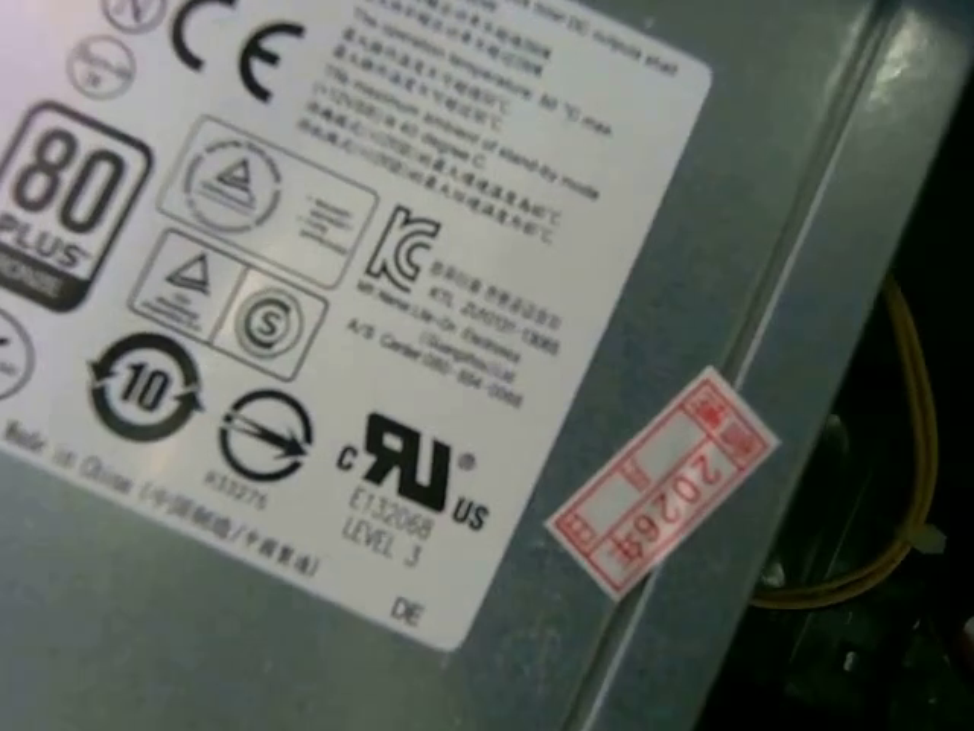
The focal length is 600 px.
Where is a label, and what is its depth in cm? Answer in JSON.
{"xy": [697, 450], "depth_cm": 3.9}
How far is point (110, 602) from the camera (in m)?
0.037
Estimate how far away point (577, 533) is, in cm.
3.9
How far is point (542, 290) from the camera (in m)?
0.040
